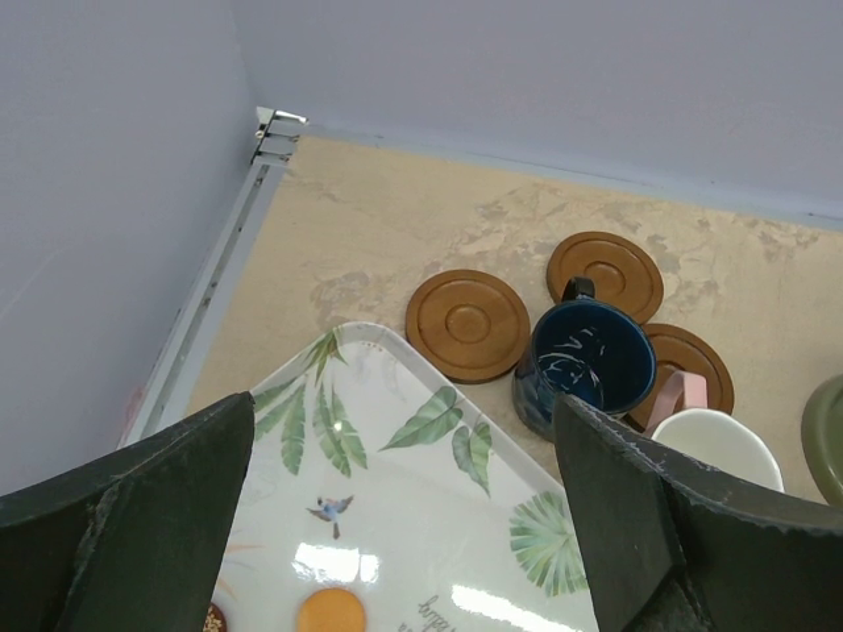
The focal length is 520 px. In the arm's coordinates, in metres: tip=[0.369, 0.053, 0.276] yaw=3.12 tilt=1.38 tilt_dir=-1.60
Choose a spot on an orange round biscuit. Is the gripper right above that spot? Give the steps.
Orange round biscuit: pixel (332, 608)
Going straight down, the gripper lands at: (393, 536)
Error right in the picture ≈ -0.038 m
Error up in the picture ≈ -0.046 m
Picture right, in the arm's axes = (cos(yaw), sin(yaw)) = (cos(3.12), sin(3.12)) = (-1.000, 0.022)
Picture up, in the arm's axes = (-sin(yaw), cos(yaw)) = (-0.022, -1.000)
Move = error right · picture right + error up · picture up = -0.038 · (-1.000, 0.022) + (-0.046) · (-0.022, -1.000) = (0.039, 0.045) m
Goal = tip + move = (0.369, 0.053) + (0.039, 0.045) = (0.408, 0.098) m
Distance to move = √(0.039² + 0.045²) = 0.060 m
Lined up (within 0.02 m)? 0.060 ≥ 0.02, so no
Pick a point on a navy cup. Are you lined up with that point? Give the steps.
Navy cup: pixel (589, 352)
Going straight down, the gripper lands at: (393, 536)
Error right in the picture ≈ 0.150 m
Error up in the picture ≈ 0.132 m
Picture right, in the arm's axes = (cos(yaw), sin(yaw)) = (cos(3.12), sin(3.12)) = (-1.000, 0.022)
Picture up, in the arm's axes = (-sin(yaw), cos(yaw)) = (-0.022, -1.000)
Move = error right · picture right + error up · picture up = 0.150 · (-1.000, 0.022) + 0.132 · (-0.022, -1.000) = (-0.153, -0.129) m
Goal = tip + move = (0.369, 0.053) + (-0.153, -0.129) = (0.216, -0.076) m
Distance to move = √((-0.153)² + (-0.129)²) = 0.200 m
Lined up (within 0.02 m)? 0.200 ≥ 0.02, so no
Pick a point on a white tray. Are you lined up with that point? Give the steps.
White tray: pixel (457, 539)
Going straight down, the gripper lands at: (393, 536)
Error right in the picture ≈ 0.046 m
Error up in the picture ≈ -0.001 m
Picture right, in the arm's axes = (cos(yaw), sin(yaw)) = (cos(3.12), sin(3.12)) = (-1.000, 0.022)
Picture up, in the arm's axes = (-sin(yaw), cos(yaw)) = (-0.022, -1.000)
Move = error right · picture right + error up · picture up = 0.046 · (-1.000, 0.022) + (-0.001) · (-0.022, -1.000) = (-0.046, 0.002) m
Goal = tip + move = (0.369, 0.053) + (-0.046, 0.002) = (0.323, 0.055) m
Distance to move = √((-0.046)² + 0.002²) = 0.046 m
Lined up (within 0.02 m)? 0.046 ≥ 0.02, so no
